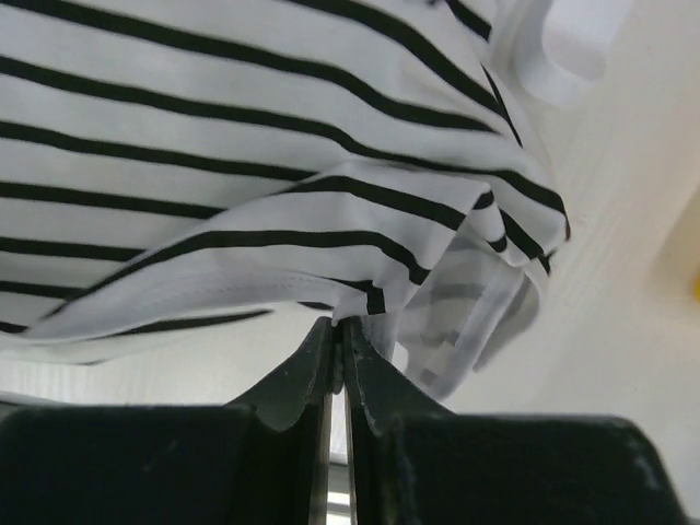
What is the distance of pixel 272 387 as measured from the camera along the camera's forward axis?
86 mm

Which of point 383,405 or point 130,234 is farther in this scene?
point 130,234

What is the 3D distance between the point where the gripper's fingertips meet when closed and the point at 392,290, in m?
0.022

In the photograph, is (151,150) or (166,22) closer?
(166,22)

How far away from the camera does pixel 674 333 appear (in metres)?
0.236

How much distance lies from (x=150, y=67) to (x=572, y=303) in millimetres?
216

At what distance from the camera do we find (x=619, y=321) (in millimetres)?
230

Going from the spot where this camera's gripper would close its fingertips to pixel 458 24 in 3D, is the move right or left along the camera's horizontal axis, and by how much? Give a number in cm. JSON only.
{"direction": "right", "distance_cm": 3.6}

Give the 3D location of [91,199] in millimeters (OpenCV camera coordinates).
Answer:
(-89, -23, 147)

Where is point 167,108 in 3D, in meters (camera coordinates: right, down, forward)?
(-0.056, -0.048, 0.131)

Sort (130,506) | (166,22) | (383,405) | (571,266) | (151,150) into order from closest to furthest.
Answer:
(130,506) < (383,405) < (166,22) < (151,150) < (571,266)

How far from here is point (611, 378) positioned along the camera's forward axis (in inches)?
9.71

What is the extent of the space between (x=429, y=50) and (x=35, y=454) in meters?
0.127

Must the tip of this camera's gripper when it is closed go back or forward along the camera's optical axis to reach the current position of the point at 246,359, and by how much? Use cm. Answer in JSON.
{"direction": "forward", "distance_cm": 7.5}

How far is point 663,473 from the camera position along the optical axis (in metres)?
0.032

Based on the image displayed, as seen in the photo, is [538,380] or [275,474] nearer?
[275,474]

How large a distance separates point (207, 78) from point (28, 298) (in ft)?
0.378

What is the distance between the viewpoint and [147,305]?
6.23 inches

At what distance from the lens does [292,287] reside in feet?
0.500

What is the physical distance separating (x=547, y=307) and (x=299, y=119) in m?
0.163

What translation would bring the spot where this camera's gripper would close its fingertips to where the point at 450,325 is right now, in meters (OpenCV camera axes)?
(0.043, 0.003, 0.020)

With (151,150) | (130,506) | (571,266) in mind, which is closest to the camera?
(130,506)

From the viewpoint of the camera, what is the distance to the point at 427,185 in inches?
5.55

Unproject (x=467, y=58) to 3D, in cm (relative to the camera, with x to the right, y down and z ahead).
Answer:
(3.6, -6.3, 12.9)

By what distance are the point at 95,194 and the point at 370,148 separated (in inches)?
3.75

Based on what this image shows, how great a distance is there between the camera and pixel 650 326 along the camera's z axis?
0.233 meters

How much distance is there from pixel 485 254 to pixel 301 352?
89 mm
